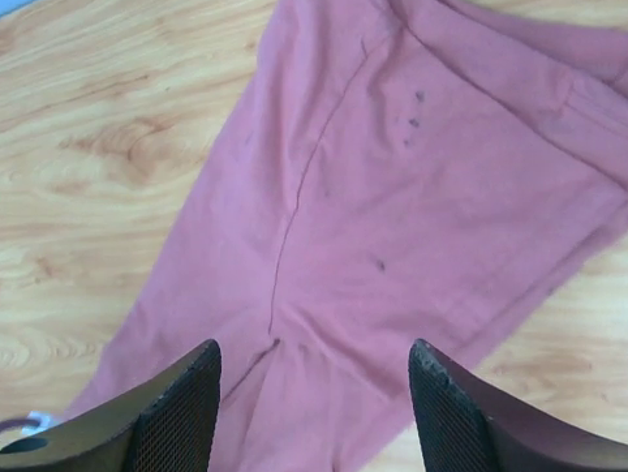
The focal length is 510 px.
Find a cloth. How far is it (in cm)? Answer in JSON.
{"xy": [426, 154], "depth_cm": 31.2}
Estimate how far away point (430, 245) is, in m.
0.317
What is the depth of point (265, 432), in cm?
39.4
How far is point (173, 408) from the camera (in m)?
0.102
